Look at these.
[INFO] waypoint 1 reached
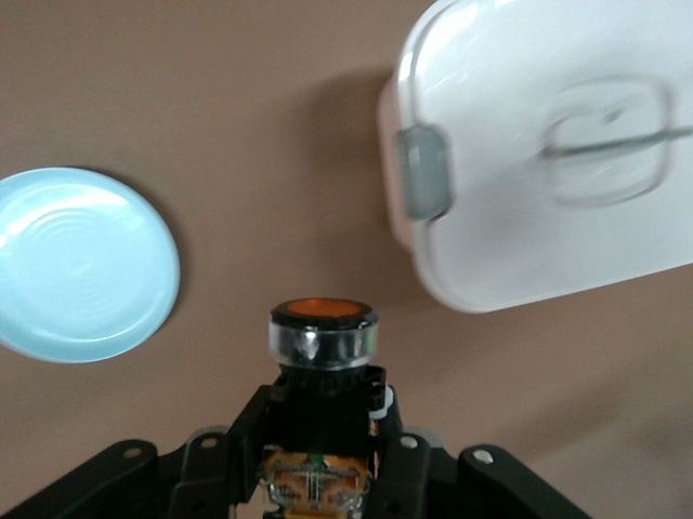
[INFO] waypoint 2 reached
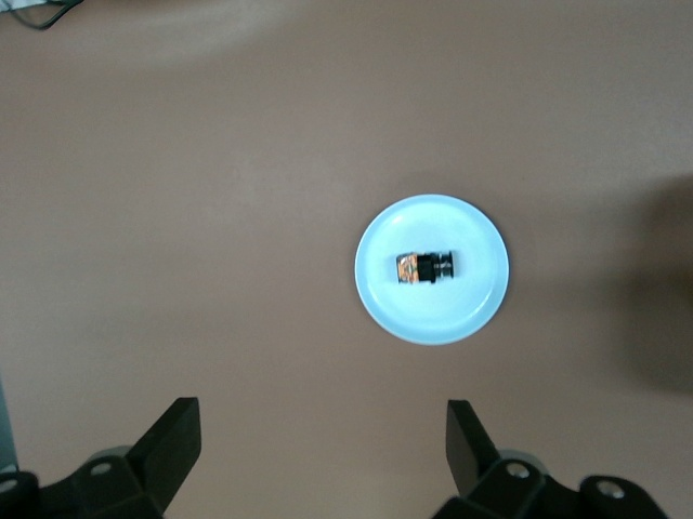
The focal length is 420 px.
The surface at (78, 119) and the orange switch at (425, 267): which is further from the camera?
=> The surface at (78, 119) is deeper.
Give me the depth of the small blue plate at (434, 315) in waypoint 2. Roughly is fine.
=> The small blue plate at (434, 315) in waypoint 2 sits about 53 cm away.
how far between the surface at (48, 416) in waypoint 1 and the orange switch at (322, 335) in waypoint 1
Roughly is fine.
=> 45 cm or so.
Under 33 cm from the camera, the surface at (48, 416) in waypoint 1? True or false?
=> false
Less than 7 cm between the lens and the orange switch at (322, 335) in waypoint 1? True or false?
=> false
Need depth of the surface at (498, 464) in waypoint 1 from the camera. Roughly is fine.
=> Roughly 11 cm from the viewpoint.
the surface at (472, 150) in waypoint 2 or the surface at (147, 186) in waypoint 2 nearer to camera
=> The surface at (472, 150) in waypoint 2 is the nearer one.
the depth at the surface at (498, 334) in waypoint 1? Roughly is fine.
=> The depth is 53 cm.
